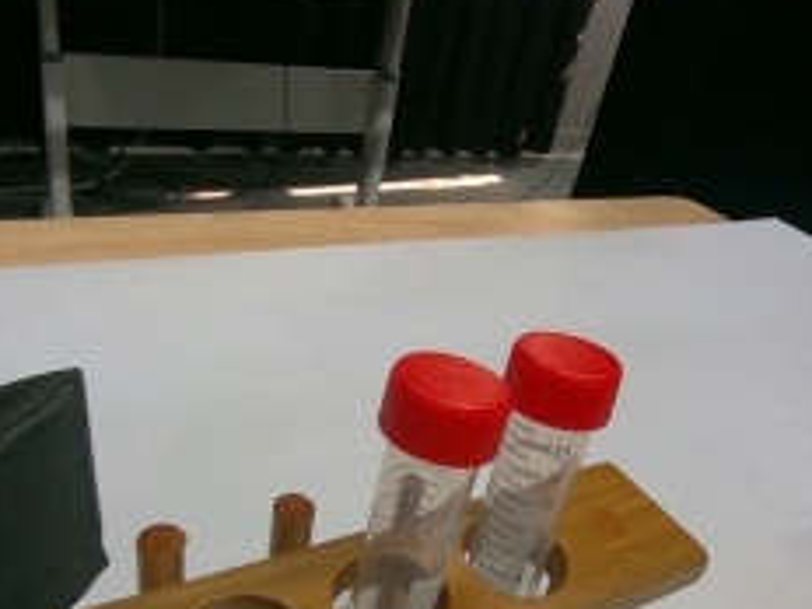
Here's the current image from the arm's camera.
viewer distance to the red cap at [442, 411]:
12 centimeters.
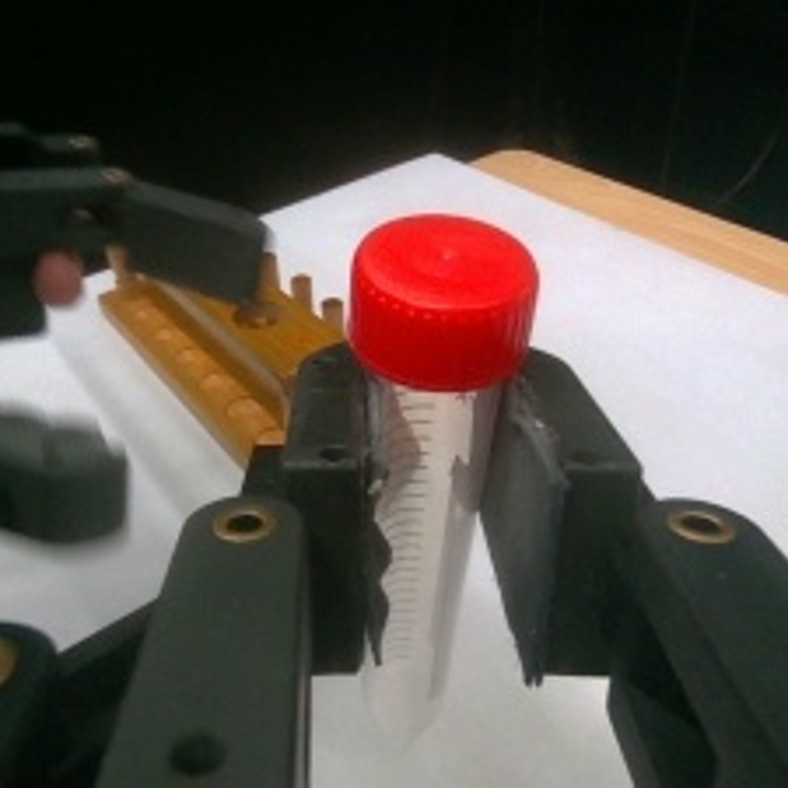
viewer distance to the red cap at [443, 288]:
7 centimeters.
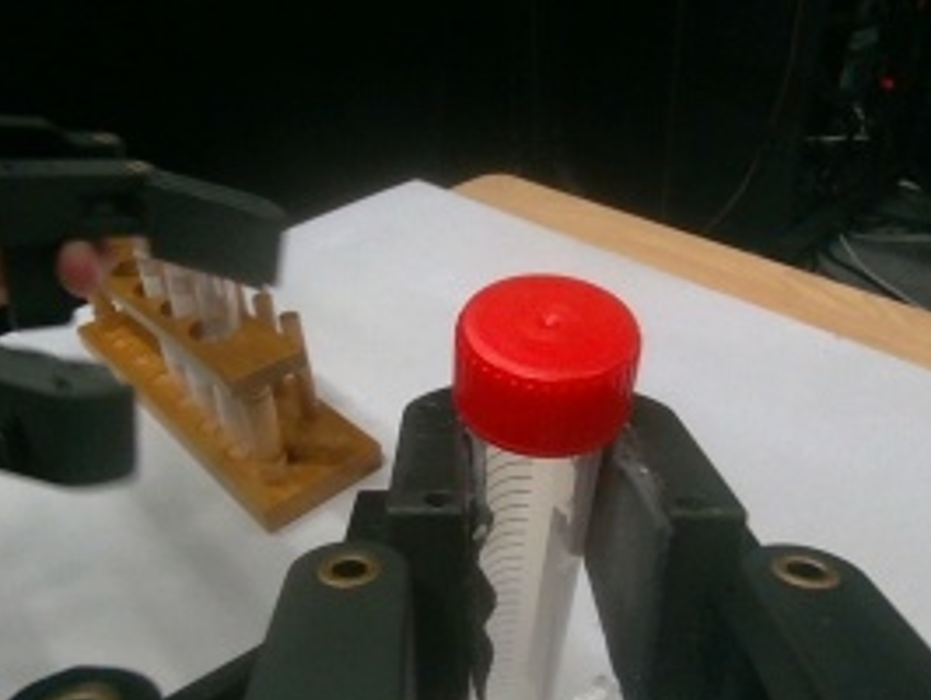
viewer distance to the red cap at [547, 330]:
7 centimeters.
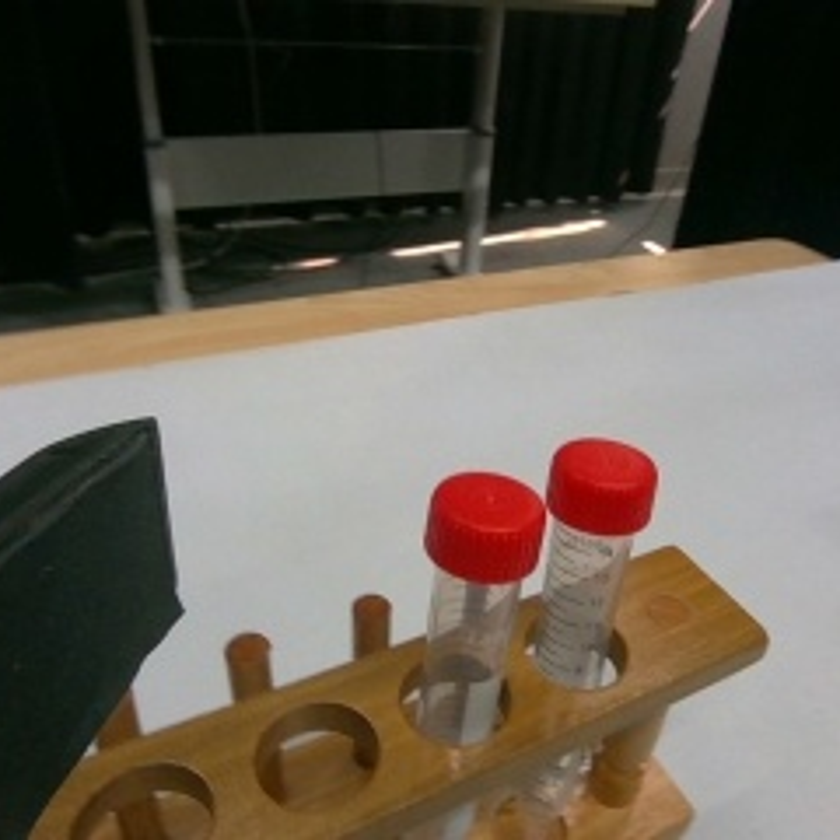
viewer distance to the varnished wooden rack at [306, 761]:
21 centimeters.
